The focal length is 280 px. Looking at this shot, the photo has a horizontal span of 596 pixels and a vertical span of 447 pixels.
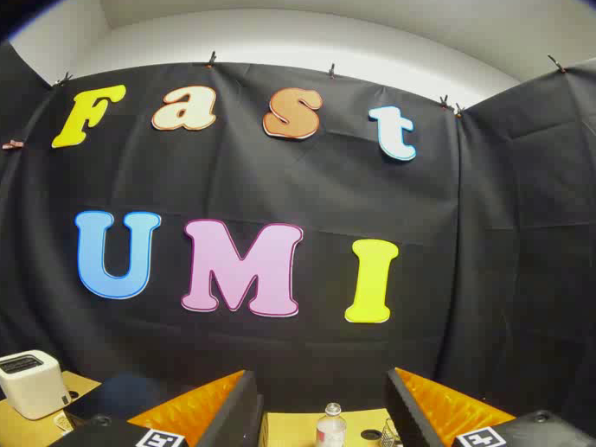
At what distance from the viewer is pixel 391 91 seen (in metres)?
1.024

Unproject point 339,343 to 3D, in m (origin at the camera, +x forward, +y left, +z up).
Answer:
(0.810, -0.127, -0.431)

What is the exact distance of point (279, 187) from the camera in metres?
0.876

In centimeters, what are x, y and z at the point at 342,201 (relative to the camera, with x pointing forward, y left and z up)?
(89.9, -14.2, 8.1)

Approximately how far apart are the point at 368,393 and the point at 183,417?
956mm

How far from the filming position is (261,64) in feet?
3.115

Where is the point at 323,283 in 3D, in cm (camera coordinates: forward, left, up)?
(84.2, -7.8, -20.7)

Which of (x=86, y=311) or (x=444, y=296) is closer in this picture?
(x=86, y=311)

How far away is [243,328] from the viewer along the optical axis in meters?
0.779

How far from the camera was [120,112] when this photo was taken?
0.849 metres

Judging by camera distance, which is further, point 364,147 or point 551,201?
point 364,147

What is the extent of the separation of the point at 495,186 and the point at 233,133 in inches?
36.93

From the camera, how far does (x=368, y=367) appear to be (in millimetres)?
805

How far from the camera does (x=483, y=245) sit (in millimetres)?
855

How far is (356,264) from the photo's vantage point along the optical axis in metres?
0.869

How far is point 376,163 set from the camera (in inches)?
37.08

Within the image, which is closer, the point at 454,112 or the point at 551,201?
the point at 551,201

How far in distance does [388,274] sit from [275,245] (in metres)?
0.383

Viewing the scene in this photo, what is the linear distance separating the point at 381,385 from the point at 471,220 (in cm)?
76.9

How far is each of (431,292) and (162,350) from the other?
933mm

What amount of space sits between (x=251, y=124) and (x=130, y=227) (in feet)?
1.795
